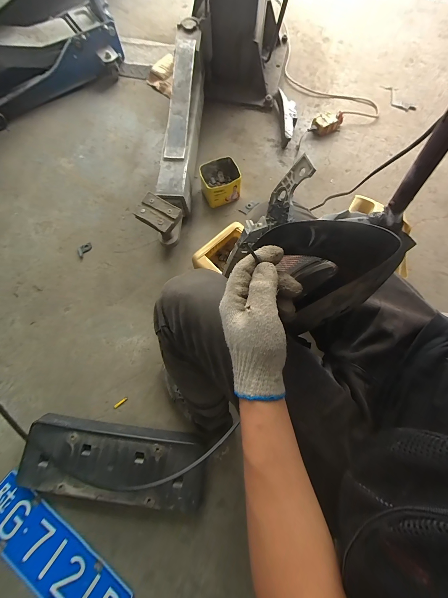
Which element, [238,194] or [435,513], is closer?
[435,513]

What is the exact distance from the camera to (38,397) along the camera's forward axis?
2.280 ft

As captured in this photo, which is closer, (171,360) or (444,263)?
(171,360)

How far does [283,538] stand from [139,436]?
1.686ft

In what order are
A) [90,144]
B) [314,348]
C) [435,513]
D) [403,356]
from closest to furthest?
1. [435,513]
2. [403,356]
3. [314,348]
4. [90,144]

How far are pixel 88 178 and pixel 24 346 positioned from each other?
0.657 meters

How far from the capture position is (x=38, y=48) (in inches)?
37.07

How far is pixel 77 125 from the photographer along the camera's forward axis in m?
1.024

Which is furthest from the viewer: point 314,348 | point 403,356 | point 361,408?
point 314,348

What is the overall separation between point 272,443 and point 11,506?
814 millimetres

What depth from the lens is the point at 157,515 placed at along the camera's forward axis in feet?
1.911

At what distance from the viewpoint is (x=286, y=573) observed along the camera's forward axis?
0.186 metres

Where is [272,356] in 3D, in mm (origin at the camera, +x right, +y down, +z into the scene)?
(47, 55, 223)

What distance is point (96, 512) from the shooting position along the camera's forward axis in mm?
652

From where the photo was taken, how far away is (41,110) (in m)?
1.058

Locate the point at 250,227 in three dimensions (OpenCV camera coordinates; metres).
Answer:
(0.036, -0.097, 0.316)

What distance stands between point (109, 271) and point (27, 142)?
0.722 meters

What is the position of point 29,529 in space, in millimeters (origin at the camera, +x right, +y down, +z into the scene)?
(-494, 586, 589)

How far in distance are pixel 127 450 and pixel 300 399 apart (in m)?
0.540

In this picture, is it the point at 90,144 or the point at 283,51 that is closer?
the point at 90,144

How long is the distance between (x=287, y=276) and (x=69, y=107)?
141.2 cm

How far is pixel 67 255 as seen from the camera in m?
0.818

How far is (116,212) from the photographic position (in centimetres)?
86.5
